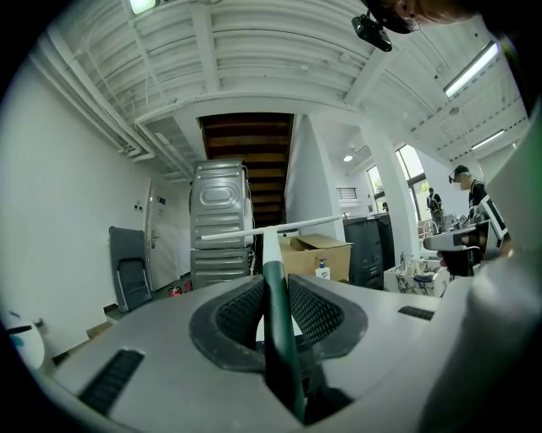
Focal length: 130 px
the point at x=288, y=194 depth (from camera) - 9ft
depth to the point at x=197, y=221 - 3ft
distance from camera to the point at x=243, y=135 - 5ft
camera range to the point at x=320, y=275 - 2ft
